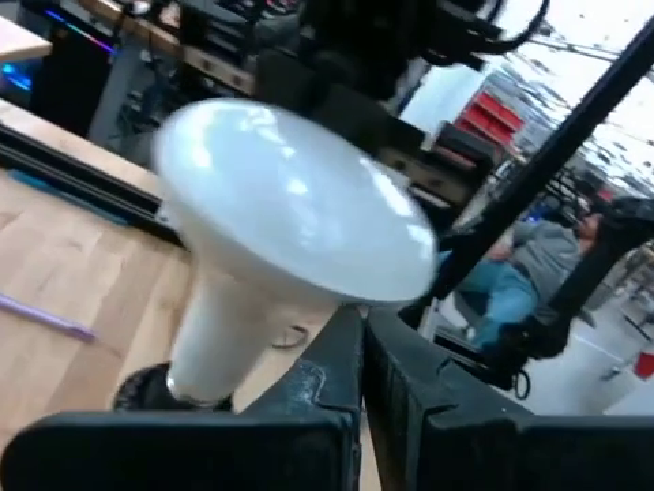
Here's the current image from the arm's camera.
If I'm looking through this camera, how far away is the point at [135, 135]?
(A) 259.8 cm
(B) 533.1 cm
(C) 126.6 cm
(A) 259.8 cm
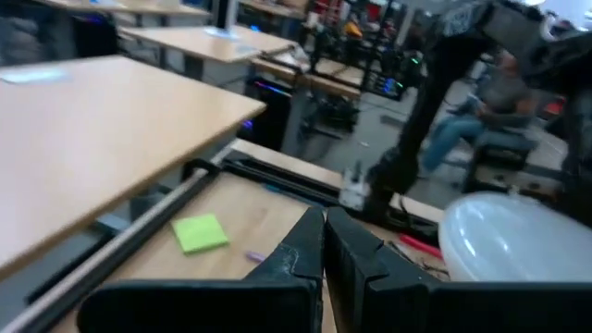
If I'm looking through this camera, how far away is the point at [334, 59]?
(A) 73.4 cm
(B) 425.5 cm
(C) 236.9 cm
(D) 131.8 cm
(C) 236.9 cm
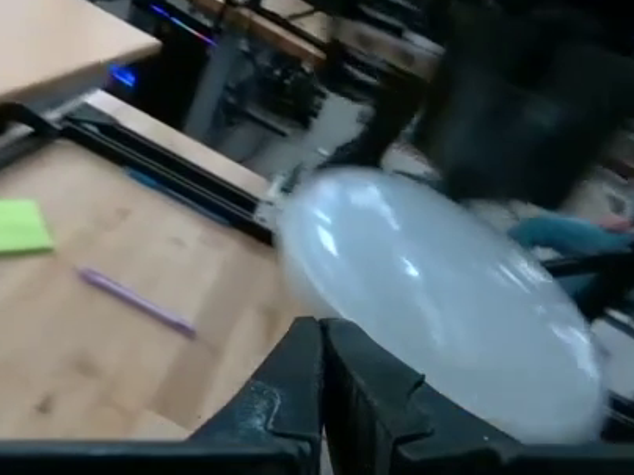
If I'm looking through this camera, how far away is the point at [300, 361]?
(A) 8.1 cm
(B) 23.2 cm
(C) 13.7 cm
(D) 39.3 cm
(A) 8.1 cm
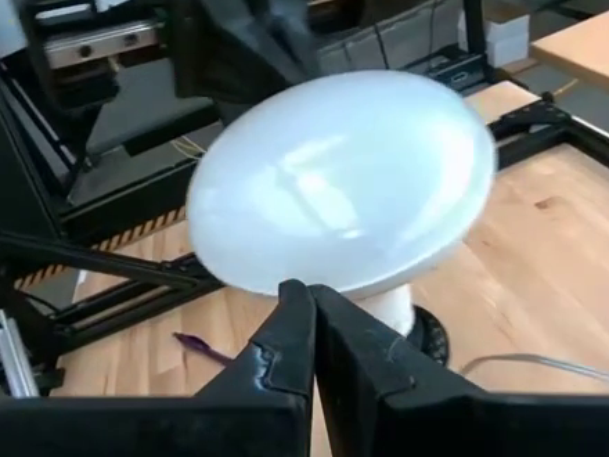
If I'm looking through this camera, how far away is the point at [82, 284]?
(A) 105.9 cm
(B) 68.3 cm
(B) 68.3 cm
